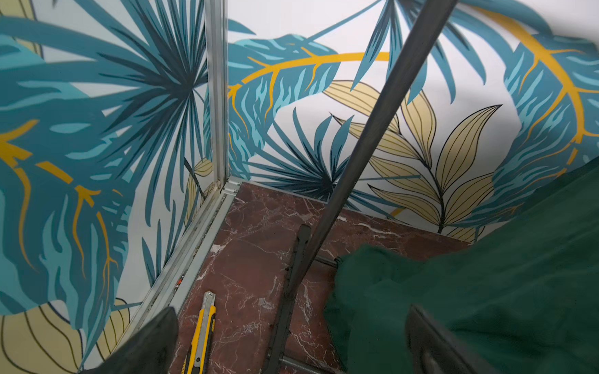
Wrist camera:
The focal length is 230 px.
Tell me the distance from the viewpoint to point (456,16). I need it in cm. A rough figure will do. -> 40
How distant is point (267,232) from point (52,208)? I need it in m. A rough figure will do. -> 0.38
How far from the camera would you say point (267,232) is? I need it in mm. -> 550
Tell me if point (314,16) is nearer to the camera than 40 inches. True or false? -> True
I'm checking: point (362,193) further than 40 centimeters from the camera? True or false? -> True
